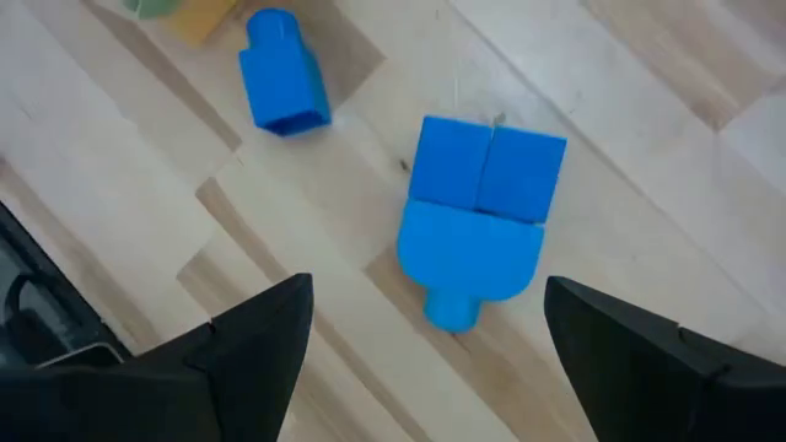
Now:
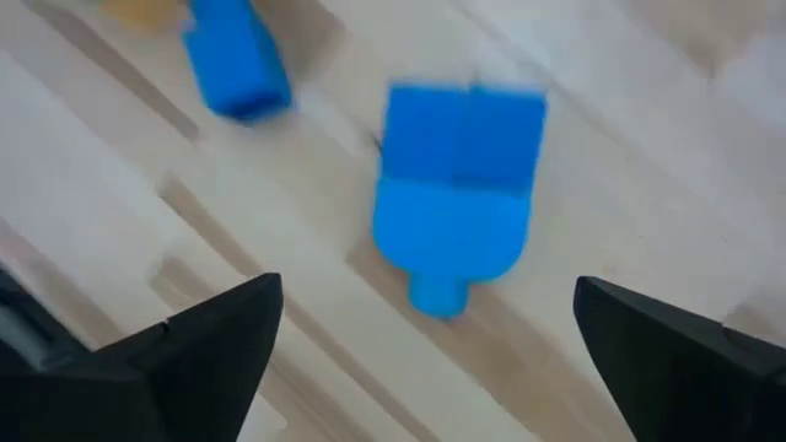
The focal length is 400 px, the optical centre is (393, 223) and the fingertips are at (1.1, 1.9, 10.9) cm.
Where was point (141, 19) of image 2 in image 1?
[196, 33]
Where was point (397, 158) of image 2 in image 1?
[425, 184]
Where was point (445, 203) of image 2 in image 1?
[465, 228]
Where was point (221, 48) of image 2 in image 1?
[272, 69]
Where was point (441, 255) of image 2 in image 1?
[458, 275]
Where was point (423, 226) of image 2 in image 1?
[443, 247]
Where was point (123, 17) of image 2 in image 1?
[181, 31]
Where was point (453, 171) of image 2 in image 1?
[475, 200]
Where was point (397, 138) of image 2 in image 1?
[427, 164]
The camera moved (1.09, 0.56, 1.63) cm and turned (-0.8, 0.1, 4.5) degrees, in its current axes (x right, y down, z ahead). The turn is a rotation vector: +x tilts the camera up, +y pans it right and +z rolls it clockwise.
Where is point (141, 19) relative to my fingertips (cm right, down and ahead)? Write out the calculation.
Same point in image 1: (196, 33)
Lens distortion: small
Corrected for the turn = (196, 33) rotated by (0.8, -0.1, -4.5) degrees = (179, 42)
Parallax in x = 179 - 141 = 38 px
Pixels from centre = 179 - 393 = -214 px
Depth = (focal length · move right - pixels from centre · move ahead) / parallax = (400 · 1.09 - (-214) · 1.63) / 38 = (436 - (-348.82)) / 38 = 784.82 / 38 = 20.7 cm
Right of the camera ≈ -13.2 cm
Down from the camera ≈ -10.7 cm
From the fingertips = (right, down, depth) - fingertips = (-13.2, -10.7, 20.7) - (1.1, 1.9, 10.9) = (-14.3, -12.6, 9.8) cm
Between the fingers? no
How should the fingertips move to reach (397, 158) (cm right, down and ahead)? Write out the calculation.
Same point in image 1: (425, 184)
Lens distortion: small
Corrected for the turn = (425, 184) rotated by (0.8, -0.1, -4.5) degrees = (421, 176)
Parallax in x = 421 - 397 = 24 px
Pixels from centre = 421 - 393 = 28 px
Depth = (focal length · move right - pixels from centre · move ahead) / parallax = (400 · 1.09 - 28 · 1.63) / 24 = (436 - 45.64) / 24 = 390.36 / 24 = 16.3 cm
Right of the camera = (x - centre x) · depth / focal length = (397 - 393) · 16.3 / 400 = 0.2 cm
Down from the camera = (y - centre y) · depth / focal length = (158 - 223) · 16.3 / 400 = -2.6 cm
From the fingertips = (right, down, depth) - fingertips = (0.2, -2.6, 16.3) - (1.1, 1.9, 10.9) = (-0.9, -4.5, 5.4) cm
Between the fingers? no
